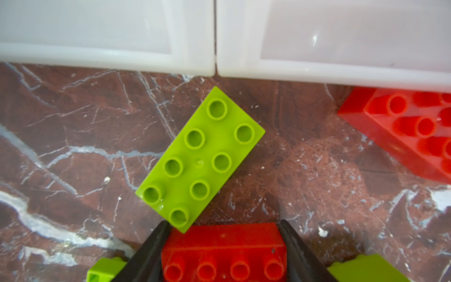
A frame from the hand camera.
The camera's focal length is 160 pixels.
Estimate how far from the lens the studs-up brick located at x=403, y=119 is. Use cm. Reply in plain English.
In camera coordinates, the studs-up brick located at x=403, y=119 has a depth of 7.5cm.

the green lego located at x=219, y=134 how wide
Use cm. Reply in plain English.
The true width of the green lego located at x=219, y=134 is 3.1cm.

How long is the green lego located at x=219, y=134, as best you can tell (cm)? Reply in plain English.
Measured along its longest side, the green lego located at x=219, y=134 is about 6.2cm.

